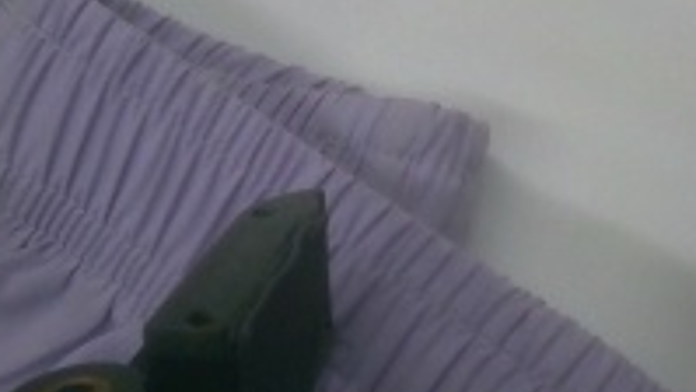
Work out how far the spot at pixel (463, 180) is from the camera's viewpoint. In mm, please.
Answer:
116 millimetres or so.
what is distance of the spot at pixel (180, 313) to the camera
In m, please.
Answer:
About 0.071 metres from the camera.
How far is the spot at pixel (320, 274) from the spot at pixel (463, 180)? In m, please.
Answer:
Looks like 0.033 metres.
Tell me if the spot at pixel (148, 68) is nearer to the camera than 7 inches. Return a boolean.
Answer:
true
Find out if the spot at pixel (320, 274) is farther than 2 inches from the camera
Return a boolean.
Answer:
true
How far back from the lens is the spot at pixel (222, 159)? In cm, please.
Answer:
It's about 11.6 centimetres away.
